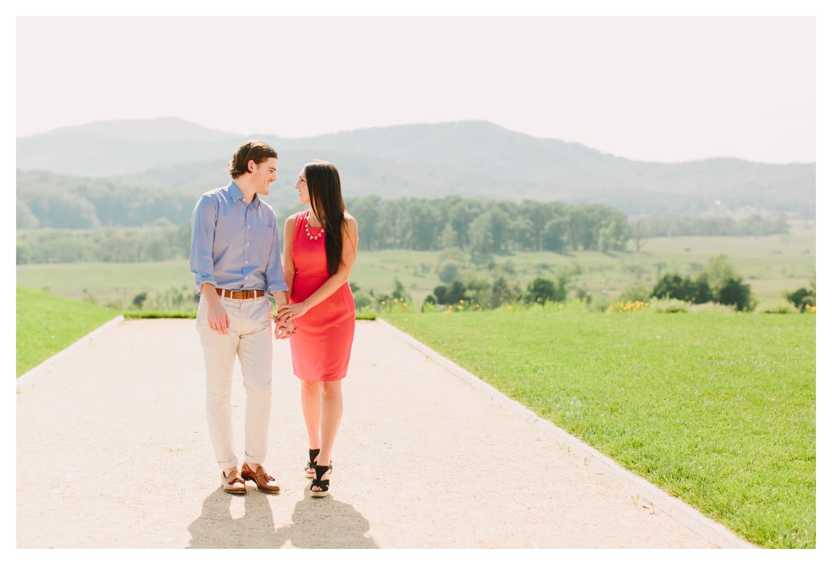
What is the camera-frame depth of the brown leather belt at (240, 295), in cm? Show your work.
Opposite edges: (217, 293), (264, 295)
Real size parallel to the image plane ≈ 28.9 cm
Size in pixels = √((264 − 217)² + (295 − 293)²) = 47 px
Focal length ≈ 800 px
Depth = focal length × real size ÷ size in pixels = 800 × 28.9 ÷ 47 = 491.9 cm
